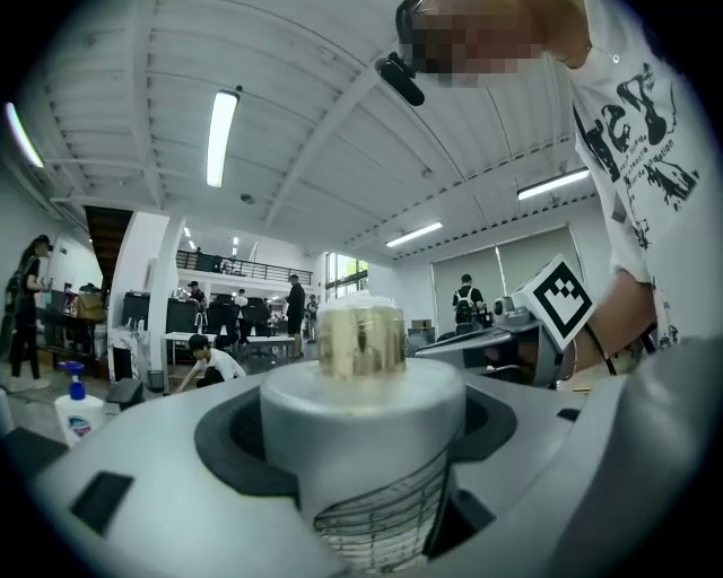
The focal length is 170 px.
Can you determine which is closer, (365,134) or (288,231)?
(365,134)

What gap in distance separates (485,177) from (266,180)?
3.234 m

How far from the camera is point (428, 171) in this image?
2.049 m

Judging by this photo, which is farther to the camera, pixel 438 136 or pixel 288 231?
pixel 288 231

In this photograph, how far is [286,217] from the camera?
301.4cm

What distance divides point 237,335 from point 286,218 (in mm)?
2421

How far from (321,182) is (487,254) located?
4.575 metres

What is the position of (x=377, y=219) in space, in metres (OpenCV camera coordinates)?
(0.301, -1.316, 3.219)

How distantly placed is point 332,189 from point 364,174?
1.823ft

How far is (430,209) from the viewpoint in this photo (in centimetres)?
285.2

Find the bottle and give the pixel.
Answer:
[362,341]

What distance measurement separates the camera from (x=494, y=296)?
13.005 feet

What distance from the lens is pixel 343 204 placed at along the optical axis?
278.1 cm

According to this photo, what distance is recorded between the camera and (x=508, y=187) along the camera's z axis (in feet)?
6.780

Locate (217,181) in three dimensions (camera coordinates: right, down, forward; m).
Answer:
(-1.779, -1.296, 1.525)

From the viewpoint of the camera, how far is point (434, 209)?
9.366ft

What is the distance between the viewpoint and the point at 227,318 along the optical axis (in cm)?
253.2

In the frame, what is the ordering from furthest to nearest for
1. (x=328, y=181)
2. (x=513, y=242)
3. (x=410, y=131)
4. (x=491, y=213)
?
(x=513, y=242) > (x=491, y=213) > (x=328, y=181) > (x=410, y=131)
